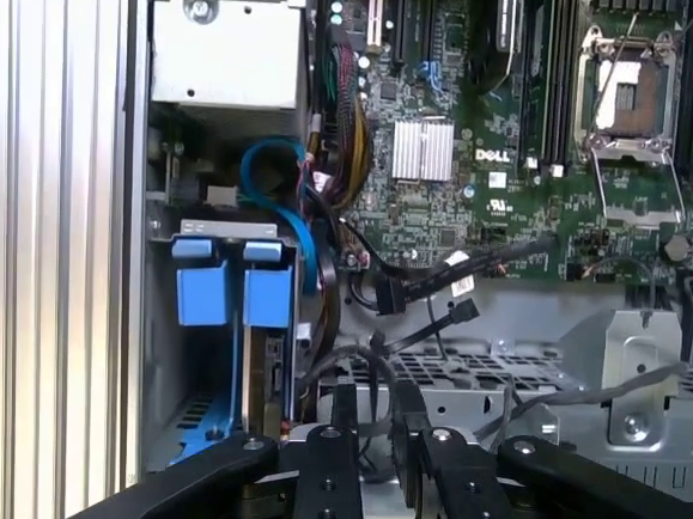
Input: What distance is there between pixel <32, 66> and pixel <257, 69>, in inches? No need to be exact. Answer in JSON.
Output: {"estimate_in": 10}
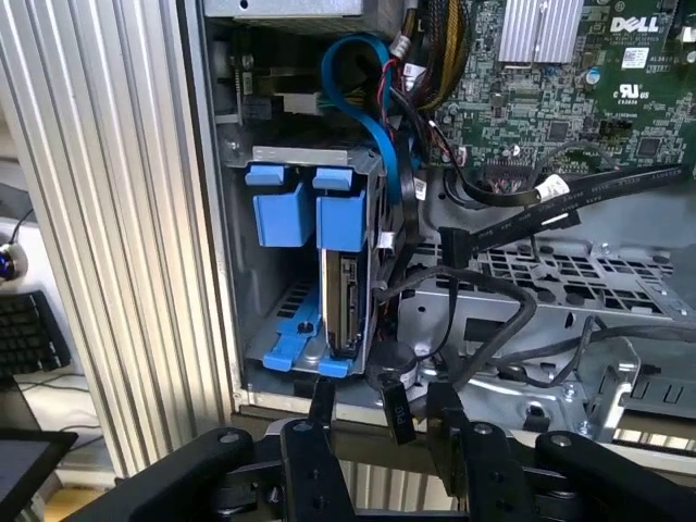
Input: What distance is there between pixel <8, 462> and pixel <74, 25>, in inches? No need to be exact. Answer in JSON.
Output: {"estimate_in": 22}
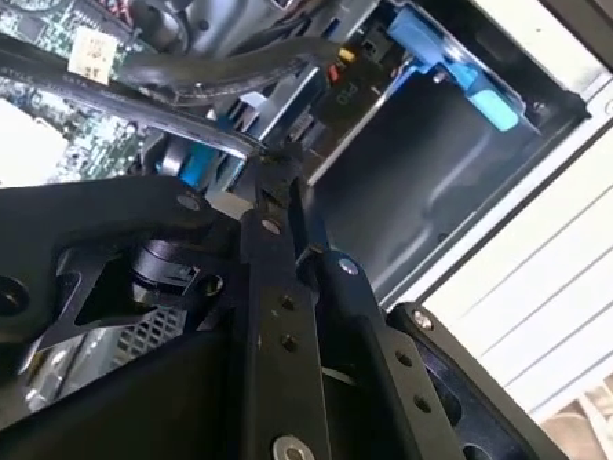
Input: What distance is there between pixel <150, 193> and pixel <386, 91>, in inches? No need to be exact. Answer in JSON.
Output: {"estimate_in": 4}
